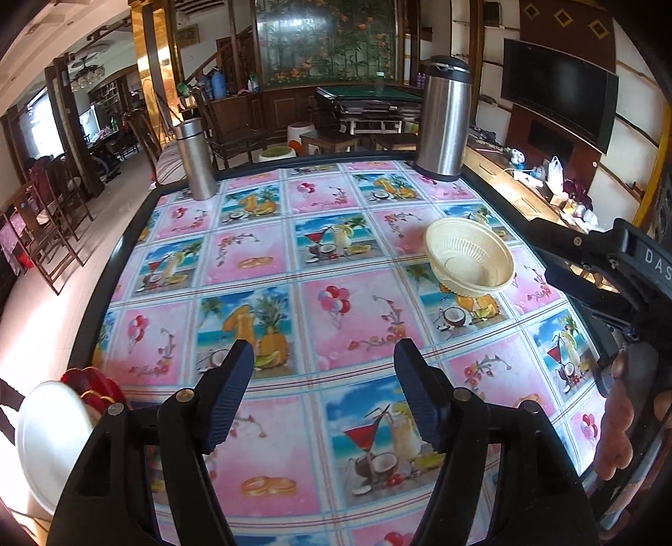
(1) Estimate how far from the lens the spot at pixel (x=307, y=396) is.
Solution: 24.5 centimetres or so.
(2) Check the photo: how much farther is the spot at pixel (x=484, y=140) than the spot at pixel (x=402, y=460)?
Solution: by 190.1 centimetres
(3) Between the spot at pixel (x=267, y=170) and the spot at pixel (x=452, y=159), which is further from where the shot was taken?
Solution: The farther one is the spot at pixel (x=267, y=170).
